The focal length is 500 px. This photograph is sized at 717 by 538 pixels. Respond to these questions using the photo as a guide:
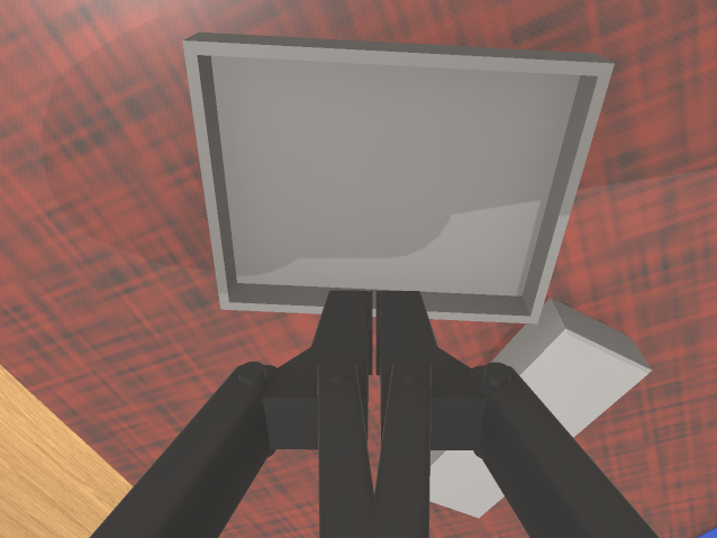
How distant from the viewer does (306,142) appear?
16.0cm

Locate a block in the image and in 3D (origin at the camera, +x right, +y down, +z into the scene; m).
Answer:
(563, 377), at (0.077, 0.041, 0.187)

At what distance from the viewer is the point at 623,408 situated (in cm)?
22.5

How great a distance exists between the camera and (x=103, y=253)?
0.189 meters

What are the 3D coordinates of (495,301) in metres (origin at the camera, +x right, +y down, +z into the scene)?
(0.051, 0.012, 0.186)

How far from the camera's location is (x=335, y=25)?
14.5 cm

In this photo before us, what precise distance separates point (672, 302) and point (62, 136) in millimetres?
227

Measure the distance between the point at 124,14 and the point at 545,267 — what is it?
0.150 m

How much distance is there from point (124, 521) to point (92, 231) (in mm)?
144

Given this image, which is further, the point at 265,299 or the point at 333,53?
the point at 265,299

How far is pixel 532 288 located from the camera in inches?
7.06

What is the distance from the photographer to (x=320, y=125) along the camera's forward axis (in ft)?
0.516

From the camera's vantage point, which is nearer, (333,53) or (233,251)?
(333,53)

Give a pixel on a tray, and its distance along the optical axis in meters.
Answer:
[389,169], 0.164 meters

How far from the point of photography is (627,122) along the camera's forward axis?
157mm

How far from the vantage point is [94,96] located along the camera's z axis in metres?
0.158

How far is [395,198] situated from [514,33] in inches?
2.37

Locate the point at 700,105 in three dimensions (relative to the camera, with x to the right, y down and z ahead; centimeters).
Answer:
(10.5, -5.0, 15.3)
